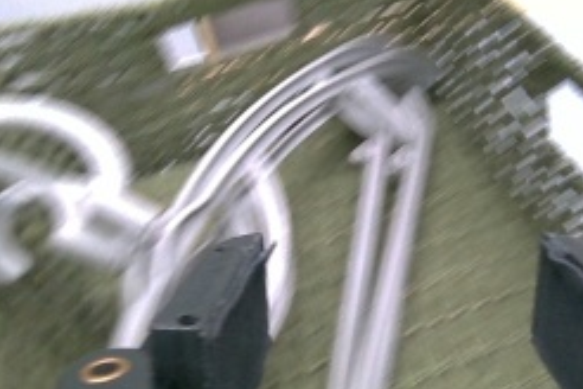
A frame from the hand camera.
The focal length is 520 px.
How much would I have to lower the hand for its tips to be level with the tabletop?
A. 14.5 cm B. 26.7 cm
A. 14.5 cm
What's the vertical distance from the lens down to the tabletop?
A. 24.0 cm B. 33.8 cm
A. 24.0 cm
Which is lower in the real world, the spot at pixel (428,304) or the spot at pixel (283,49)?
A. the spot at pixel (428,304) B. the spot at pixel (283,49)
A. the spot at pixel (428,304)
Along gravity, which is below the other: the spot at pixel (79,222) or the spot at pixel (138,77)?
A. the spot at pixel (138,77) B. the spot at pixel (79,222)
A. the spot at pixel (138,77)
